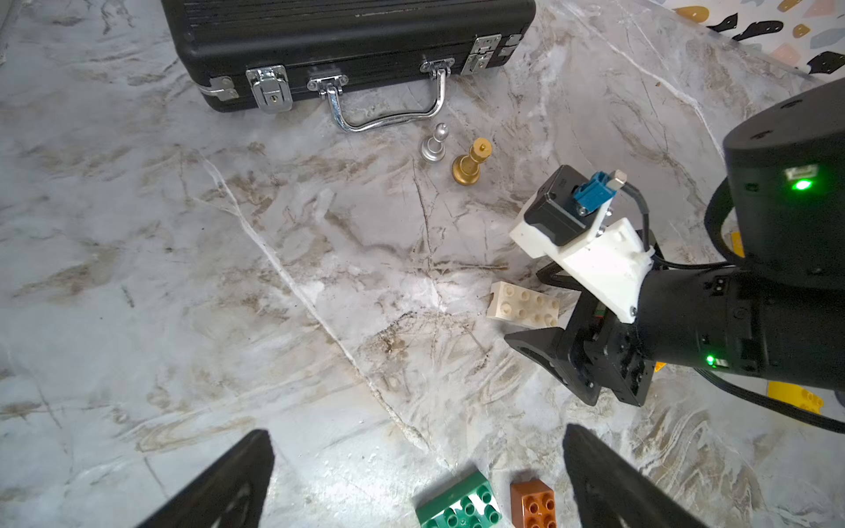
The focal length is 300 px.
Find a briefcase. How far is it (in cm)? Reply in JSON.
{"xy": [347, 37], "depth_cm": 22.6}
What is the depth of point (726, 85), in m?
0.42
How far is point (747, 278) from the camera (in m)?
0.15
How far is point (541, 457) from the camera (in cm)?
28.2
